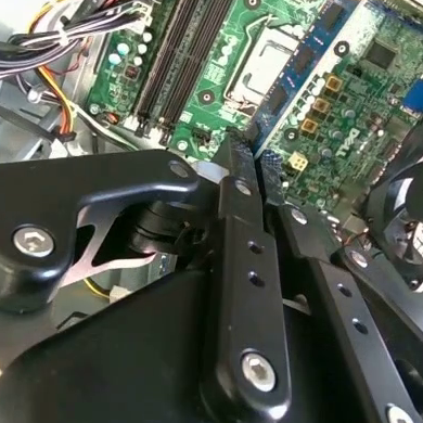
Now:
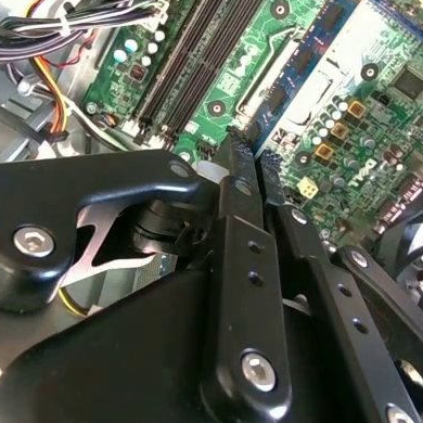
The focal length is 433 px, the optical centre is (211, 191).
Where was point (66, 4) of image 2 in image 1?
[62, 18]
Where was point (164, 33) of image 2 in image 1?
[151, 34]
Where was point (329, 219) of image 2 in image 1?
[322, 189]
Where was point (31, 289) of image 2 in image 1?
on the gripper
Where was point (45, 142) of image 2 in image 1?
[57, 141]
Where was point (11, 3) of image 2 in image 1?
[13, 23]
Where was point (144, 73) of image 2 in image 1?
[138, 72]
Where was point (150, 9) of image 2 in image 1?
[135, 14]
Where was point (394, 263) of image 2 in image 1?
[381, 219]
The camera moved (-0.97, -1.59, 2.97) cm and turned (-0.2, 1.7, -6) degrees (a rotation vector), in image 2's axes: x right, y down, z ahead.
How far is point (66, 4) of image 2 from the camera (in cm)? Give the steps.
Match in image 1: (62, 18)
Lens distortion: small
Corrected for the turn = (62, 18) rotated by (0.2, -1.7, 6) degrees = (67, -1)
Parallax in y = -1 − 4 = -5 px, too small to triangulate
Estimated depth ≈ 21.4 cm
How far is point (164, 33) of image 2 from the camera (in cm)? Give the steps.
Match in image 1: (151, 34)
Lens distortion: small
Corrected for the turn = (151, 34) rotated by (0.2, -1.7, 6) degrees = (155, 26)
Parallax in x = 155 − 164 = -9 px, too small to triangulate
Estimated depth ≈ 26.3 cm
